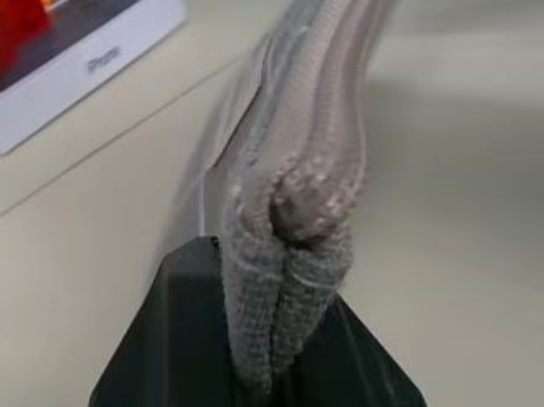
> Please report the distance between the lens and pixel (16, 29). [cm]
About 38.4 cm.
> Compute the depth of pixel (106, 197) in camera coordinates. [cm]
About 27.2 cm.
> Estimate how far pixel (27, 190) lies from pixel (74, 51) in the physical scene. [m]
About 0.107 m.
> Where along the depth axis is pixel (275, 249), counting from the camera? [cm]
About 6.4 cm.
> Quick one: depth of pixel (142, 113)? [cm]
About 33.5 cm.
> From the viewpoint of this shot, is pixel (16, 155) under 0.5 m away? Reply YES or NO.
YES.
